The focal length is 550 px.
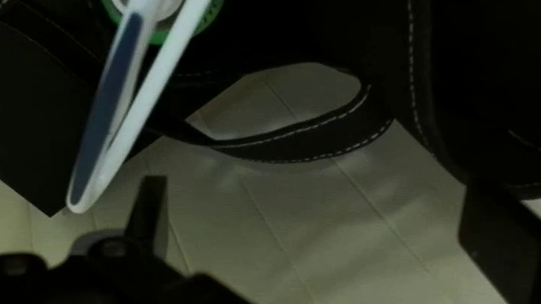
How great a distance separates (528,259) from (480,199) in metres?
0.03

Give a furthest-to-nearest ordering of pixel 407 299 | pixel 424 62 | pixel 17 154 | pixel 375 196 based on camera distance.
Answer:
pixel 17 154 → pixel 375 196 → pixel 407 299 → pixel 424 62

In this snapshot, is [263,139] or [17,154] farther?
[17,154]

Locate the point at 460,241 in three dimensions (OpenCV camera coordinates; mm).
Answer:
(54, 26, 166)

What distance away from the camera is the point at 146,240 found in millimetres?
122

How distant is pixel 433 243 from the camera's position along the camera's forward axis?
1.377 feet

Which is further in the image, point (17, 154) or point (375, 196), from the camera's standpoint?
point (17, 154)

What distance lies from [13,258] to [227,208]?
41.9cm

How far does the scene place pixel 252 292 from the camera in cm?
45.3

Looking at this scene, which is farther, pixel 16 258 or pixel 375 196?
pixel 375 196

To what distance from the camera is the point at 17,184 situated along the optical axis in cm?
54.9

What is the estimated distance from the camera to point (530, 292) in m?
0.14

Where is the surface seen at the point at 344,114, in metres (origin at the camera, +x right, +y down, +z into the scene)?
(0.038, -0.020, 0.295)

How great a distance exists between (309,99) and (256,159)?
231 millimetres

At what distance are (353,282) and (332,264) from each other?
24 mm

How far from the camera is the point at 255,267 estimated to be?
46.6cm

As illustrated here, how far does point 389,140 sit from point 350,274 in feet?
0.42

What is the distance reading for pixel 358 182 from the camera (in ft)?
1.57

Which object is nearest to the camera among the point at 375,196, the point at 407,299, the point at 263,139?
the point at 263,139

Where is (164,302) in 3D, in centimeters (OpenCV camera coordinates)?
(-1.8, 2.5, 9.0)

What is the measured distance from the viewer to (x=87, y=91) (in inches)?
20.47

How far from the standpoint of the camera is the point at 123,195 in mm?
588

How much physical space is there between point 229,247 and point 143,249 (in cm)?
38.2
